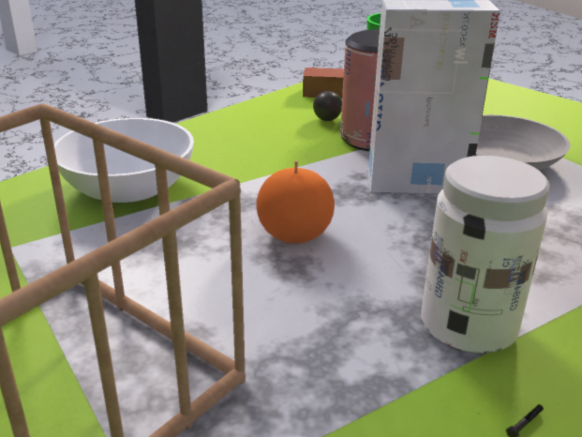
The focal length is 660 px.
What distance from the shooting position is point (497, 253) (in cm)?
38.8

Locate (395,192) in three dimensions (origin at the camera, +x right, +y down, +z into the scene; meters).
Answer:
(0.097, -0.024, 0.620)

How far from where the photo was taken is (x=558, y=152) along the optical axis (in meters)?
0.664

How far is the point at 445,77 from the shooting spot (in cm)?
56.3

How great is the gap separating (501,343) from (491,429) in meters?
0.063

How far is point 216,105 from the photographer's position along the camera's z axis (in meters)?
2.867

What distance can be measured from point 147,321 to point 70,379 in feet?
0.204

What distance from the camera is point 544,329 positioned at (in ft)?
1.496

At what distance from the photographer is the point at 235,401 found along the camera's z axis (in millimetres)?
393

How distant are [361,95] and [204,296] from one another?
0.293 meters

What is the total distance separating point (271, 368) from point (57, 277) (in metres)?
0.188

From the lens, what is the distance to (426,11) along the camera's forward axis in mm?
536

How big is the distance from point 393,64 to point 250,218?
0.177 meters

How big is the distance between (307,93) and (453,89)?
295 millimetres

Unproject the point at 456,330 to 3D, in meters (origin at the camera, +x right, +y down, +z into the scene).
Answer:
(0.104, 0.070, 0.422)

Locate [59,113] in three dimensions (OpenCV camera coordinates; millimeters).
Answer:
(-146, -66, 414)

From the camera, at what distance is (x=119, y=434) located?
326mm

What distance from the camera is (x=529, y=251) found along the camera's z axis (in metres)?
0.394
